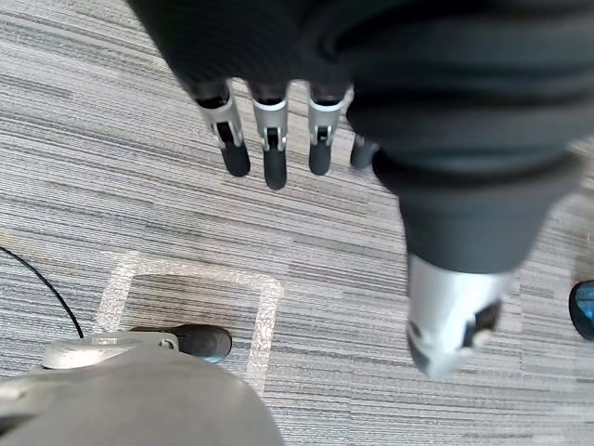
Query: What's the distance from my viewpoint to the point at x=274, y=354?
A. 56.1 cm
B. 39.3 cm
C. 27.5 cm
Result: A
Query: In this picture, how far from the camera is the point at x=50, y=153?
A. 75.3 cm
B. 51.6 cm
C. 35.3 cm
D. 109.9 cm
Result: B
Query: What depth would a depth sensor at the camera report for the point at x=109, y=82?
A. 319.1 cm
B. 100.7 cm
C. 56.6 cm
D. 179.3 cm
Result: C
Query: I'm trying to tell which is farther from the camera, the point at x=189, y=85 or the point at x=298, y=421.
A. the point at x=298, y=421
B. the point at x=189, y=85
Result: A
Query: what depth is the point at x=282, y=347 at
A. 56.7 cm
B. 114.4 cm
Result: A
